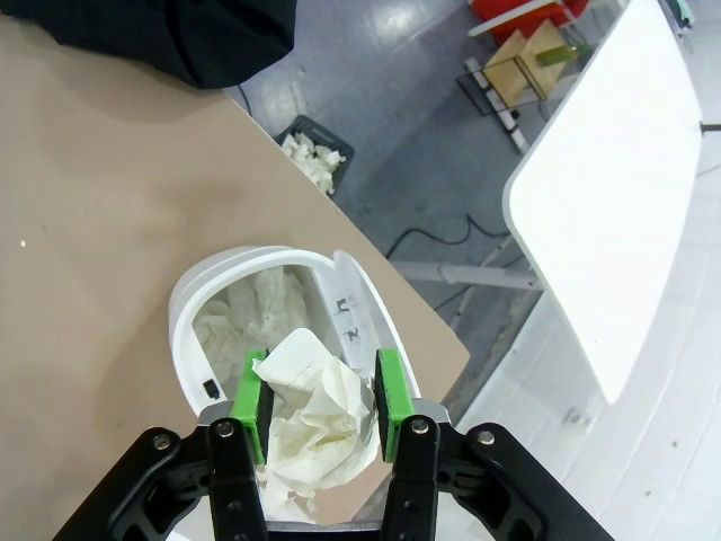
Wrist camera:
1. Give an estimate of the distance between the spot at pixel x=346, y=437 and the white round bin at x=192, y=311. I need it in cm.
13.4
2. The white round bin at x=192, y=311 is how far from the camera in cm?
22.8
3. Need to know how much deeper the spot at pixel x=541, y=227 is than the spot at pixel x=30, y=313. I need it in cm.
28.8
4. Which is nearer to us in this shot, the spot at pixel x=572, y=437 or the spot at pixel x=386, y=383?
spot at pixel x=386, y=383
5. Tell me the distance between the crumpled white paper at x=320, y=434 and the spot at pixel x=448, y=482. I need it in cm.
5.4
